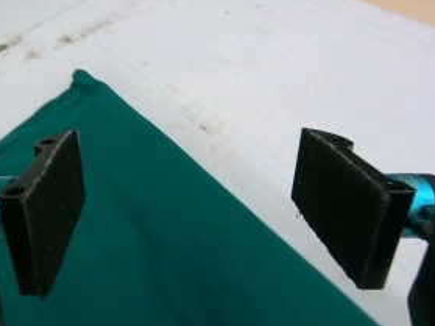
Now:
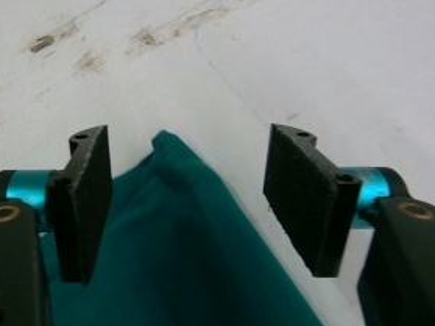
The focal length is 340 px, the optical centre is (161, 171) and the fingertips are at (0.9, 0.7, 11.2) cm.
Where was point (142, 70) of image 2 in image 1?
[66, 55]
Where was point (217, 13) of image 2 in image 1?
[105, 24]
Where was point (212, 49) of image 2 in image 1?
[105, 41]
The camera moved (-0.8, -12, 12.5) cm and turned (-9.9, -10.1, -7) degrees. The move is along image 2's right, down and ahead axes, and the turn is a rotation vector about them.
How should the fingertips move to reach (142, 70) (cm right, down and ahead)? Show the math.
Same point in image 1: (66, 55)
Lens distortion: small
With the camera's turn undone = (66, 55) rotated by (9.9, 10.1, 7) degrees = (142, -18)
Parallax in y = -18 - 70 = -88 px
Pixels from centre = -18 - 171 = -189 px
Depth = (focal length · move down - pixels from centre · move ahead) / parallax = (340 · (-12) - (-189) · 12.5) / (-88) = (-4080 - (-2362.5)) / (-88) = -1717.5 / (-88) = 19.5 cm
Right of the camera = (x - centre x) · depth / focal length = (142 - 161) · 19.5 / 340 = -1.1 cm
Down from the camera = (y - centre y) · depth / focal length = (70 - 171) · 19.5 / 340 = -5.8 cm
From the fingertips = (right, down, depth) - fingertips = (-1.1, -5.8, 19.5) - (0.9, 0.7, 11.2) = (-2.0, -6.5, 8.3) cm
Between the fingers? no
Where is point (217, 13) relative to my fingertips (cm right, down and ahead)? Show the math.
Same point in image 1: (105, 24)
Lens distortion: small
With the camera's turn undone = (105, 24) rotated by (9.9, 10.1, 7) degrees = (187, -53)
Parallax in y = -53 - 13 = -66 px
Pixels from centre = -53 - 171 = -224 px
Depth = (focal length · move down - pixels from centre · move ahead) / parallax = (340 · (-12) - (-224) · 12.5) / (-66) = (-4080 - (-2800)) / (-66) = -1280 / (-66) = 19.4 cm
Right of the camera = (x - centre x) · depth / focal length = (217 - 161) · 19.4 / 340 = 3.2 cm
Down from the camera = (y - centre y) · depth / focal length = (13 - 171) · 19.4 / 340 = -9.0 cm
From the fingertips = (right, down, depth) - fingertips = (3.2, -9.0, 19.4) - (0.9, 0.7, 11.2) = (2.3, -9.7, 8.2) cm
Between the fingers? no
